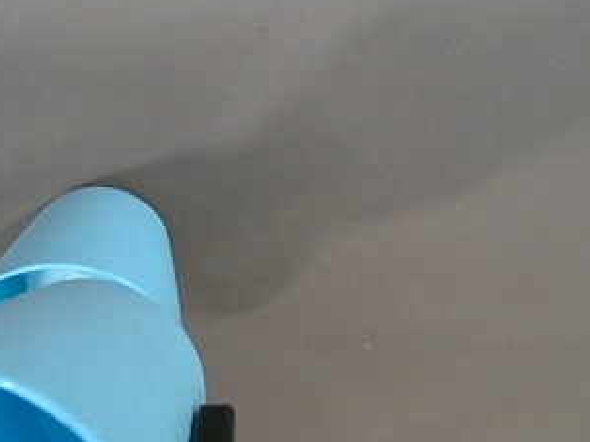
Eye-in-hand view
(1) How far is the spot at (405, 421) from the spot at (417, 296) in millimetres?
Solution: 66 millimetres
(2) How far is the spot at (129, 259) from the spot at (127, 55) in millimetres?
Solution: 90 millimetres
(3) How far is the spot at (421, 324) from the spot at (452, 195) in millimetres?
Solution: 61 millimetres
(4) What's the camera's distance to the spot at (421, 324) in millimetres?
Solution: 336 millimetres
(5) Which of the spot at (405, 421) or the spot at (127, 55) is the shorter distance from the camera?
Solution: the spot at (127, 55)
(6) delta depth the spot at (417, 296) vs the spot at (129, 259) in millimetres?
Solution: 108 millimetres
(7) Please report the distance between the lens and the spot at (452, 195). In millimetres, please.
Solution: 311 millimetres
(8) camera to the spot at (563, 279) distance pls
In millimetres, please.
Solution: 333 millimetres
